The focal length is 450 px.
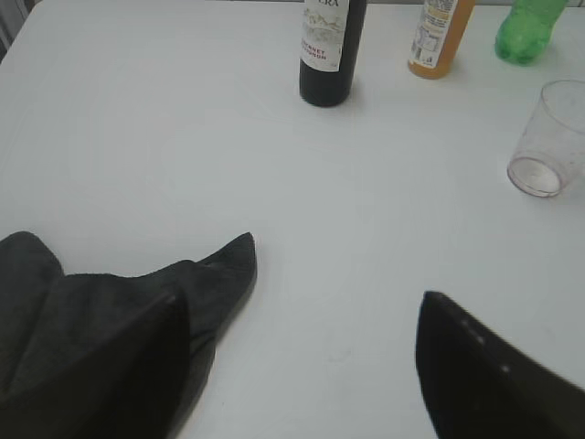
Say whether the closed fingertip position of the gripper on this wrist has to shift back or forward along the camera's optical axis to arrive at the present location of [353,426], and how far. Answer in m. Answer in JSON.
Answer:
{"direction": "forward", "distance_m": 0.158}

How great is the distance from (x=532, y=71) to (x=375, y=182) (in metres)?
0.308

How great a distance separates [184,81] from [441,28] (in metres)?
0.279

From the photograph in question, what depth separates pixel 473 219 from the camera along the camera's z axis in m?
0.397

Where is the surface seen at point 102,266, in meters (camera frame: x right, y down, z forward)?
(-0.140, 0.043, 0.328)

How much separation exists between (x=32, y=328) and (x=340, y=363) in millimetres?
198

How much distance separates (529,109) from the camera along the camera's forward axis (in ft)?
1.684

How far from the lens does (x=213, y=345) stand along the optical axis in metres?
0.296

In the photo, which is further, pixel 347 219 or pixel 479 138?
pixel 479 138

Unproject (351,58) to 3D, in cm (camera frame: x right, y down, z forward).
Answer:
(5.4, -14.3, 43.2)

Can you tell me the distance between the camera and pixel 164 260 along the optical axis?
1.105 ft

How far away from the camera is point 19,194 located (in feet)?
1.177

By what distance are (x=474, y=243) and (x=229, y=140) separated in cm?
23.8

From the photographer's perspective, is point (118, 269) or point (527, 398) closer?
point (527, 398)

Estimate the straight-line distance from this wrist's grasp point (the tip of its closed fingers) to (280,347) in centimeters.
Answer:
19.4

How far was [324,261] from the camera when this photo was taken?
1.150 feet

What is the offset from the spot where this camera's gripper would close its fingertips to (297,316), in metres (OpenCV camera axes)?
(0.000, 0.046, 0.199)

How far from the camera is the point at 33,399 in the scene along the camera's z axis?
2.81 inches

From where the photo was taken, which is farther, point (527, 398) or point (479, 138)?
point (479, 138)

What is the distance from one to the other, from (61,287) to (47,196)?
0.098m

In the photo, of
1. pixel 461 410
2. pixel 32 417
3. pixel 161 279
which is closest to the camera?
pixel 32 417

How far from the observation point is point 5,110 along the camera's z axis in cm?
41.7

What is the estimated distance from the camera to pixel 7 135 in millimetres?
397

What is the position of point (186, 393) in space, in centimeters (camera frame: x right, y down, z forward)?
(-6.6, 11.5, 27.7)

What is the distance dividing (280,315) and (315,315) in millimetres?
26

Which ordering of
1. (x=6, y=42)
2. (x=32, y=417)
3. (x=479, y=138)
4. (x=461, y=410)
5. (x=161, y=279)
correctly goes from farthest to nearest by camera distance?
(x=6, y=42) → (x=479, y=138) → (x=161, y=279) → (x=461, y=410) → (x=32, y=417)

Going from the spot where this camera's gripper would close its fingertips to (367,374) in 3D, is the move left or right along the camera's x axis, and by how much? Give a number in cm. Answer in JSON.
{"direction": "right", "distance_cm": 4.6}
